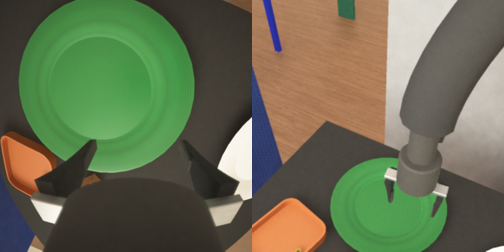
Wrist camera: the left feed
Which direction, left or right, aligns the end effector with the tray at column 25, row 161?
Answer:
left
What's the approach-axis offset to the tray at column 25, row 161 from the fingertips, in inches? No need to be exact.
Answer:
3 inches
